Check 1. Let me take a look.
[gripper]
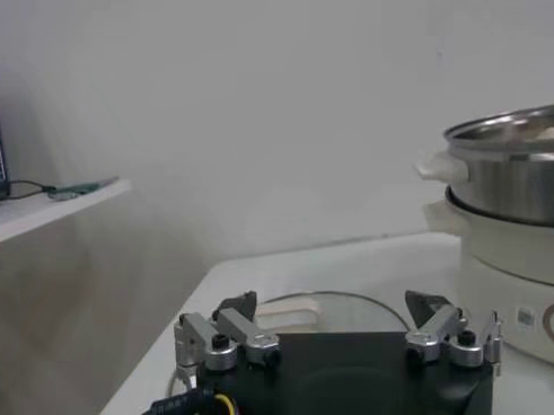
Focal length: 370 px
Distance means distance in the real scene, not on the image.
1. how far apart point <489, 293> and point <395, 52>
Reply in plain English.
I'd say 45.5 centimeters.
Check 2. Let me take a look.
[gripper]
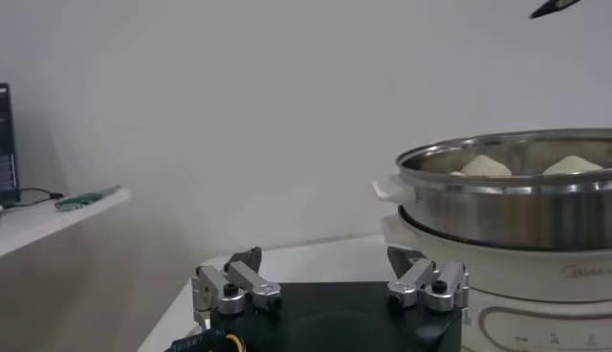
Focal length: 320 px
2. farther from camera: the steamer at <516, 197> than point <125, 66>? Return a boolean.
False
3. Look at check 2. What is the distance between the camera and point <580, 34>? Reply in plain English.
Roughly 66.5 centimeters from the viewpoint.
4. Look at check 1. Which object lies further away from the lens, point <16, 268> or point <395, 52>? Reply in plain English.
Point <16, 268> is more distant.
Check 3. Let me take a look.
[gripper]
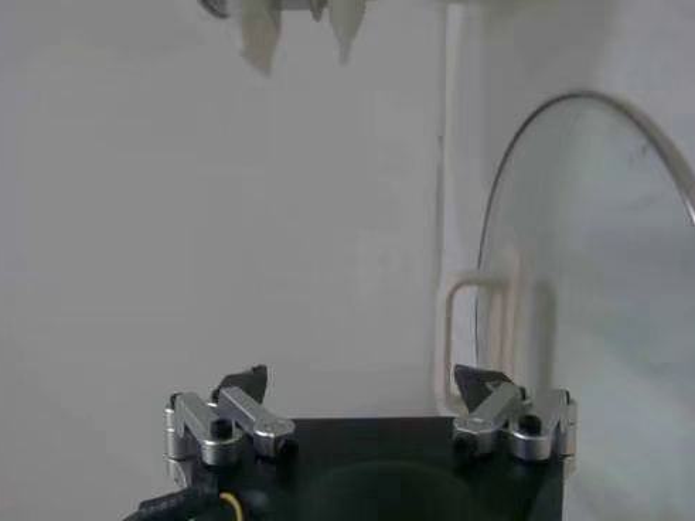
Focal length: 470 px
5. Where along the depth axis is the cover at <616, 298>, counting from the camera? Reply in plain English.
About 22.9 centimeters.
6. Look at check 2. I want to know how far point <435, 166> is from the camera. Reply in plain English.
Maybe 50.9 centimeters.
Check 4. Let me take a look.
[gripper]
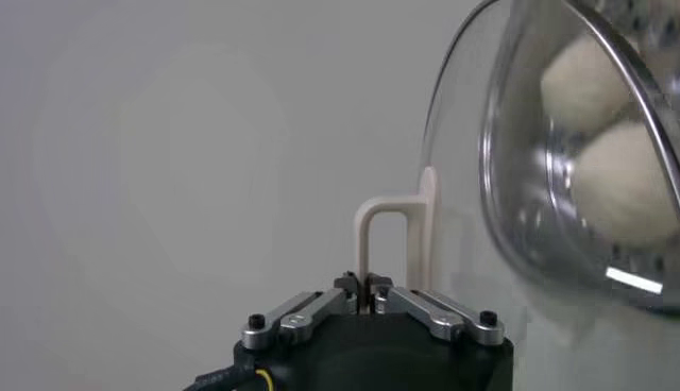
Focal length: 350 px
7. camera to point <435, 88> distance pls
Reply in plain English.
The camera is 51.5 centimeters from point <435, 88>.
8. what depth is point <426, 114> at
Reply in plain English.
Approximately 52.4 centimeters.
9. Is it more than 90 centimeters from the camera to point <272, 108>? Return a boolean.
False
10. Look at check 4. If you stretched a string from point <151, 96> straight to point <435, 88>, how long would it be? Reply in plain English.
About 42.2 centimeters.
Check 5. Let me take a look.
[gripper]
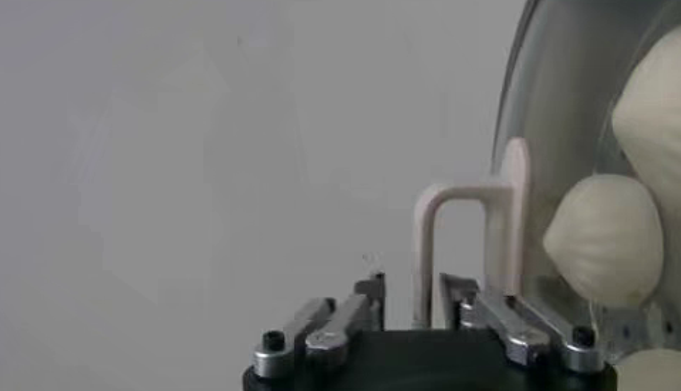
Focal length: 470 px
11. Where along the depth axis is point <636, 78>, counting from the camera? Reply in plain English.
I'd say 18.1 centimeters.
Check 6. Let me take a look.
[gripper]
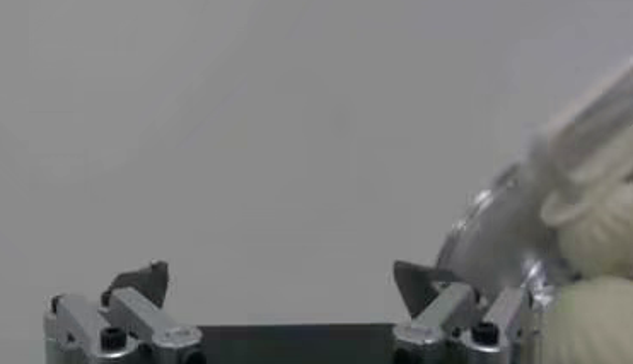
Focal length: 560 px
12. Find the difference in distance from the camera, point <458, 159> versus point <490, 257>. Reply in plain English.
My estimate is 21.6 centimeters.
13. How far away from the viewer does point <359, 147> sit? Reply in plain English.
I'd estimate 62.0 centimeters.
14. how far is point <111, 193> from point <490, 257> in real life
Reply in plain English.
Best guess: 38.2 centimeters.
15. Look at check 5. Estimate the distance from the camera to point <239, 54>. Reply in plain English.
Looks like 50.7 centimeters.
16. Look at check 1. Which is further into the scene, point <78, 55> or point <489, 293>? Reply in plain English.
I'd go with point <78, 55>.
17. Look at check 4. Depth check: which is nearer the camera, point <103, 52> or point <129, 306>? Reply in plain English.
The closer one is point <103, 52>.
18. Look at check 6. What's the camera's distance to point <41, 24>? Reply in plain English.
About 55.3 centimeters.
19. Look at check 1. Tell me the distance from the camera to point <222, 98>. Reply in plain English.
Approximately 71.3 centimeters.
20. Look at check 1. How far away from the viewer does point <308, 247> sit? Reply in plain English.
Around 76.6 centimeters.
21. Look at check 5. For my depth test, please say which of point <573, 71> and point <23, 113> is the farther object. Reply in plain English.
That's point <23, 113>.
